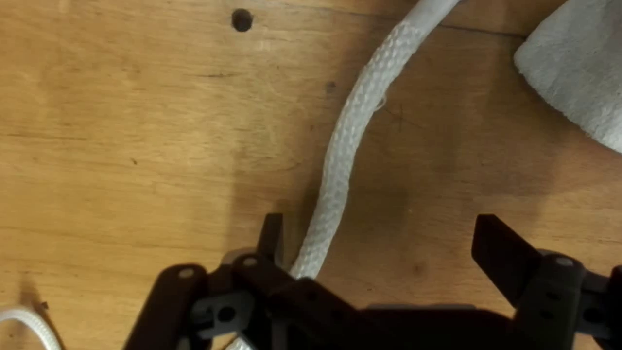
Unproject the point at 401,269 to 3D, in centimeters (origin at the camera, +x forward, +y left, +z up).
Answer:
(18.9, -4.7, -4.9)

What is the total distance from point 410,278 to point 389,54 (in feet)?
0.377

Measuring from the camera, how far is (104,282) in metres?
0.187

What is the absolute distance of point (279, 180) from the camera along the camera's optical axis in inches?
6.94

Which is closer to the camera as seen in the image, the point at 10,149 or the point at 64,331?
the point at 10,149

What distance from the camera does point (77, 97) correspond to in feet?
0.540

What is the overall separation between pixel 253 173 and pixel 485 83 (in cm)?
11.8

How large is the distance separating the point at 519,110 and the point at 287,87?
11.1 cm

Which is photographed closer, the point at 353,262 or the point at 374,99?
the point at 374,99

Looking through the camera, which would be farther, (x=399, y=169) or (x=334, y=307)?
(x=399, y=169)

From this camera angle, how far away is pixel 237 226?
182mm

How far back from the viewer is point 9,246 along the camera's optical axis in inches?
7.13

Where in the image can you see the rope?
(337, 166)

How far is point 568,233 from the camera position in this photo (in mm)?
186

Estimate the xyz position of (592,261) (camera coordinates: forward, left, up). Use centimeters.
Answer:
(19.0, -14.9, -4.5)

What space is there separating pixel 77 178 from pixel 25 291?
0.232ft

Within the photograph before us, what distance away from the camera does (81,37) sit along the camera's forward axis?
0.159 meters

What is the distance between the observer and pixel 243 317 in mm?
115
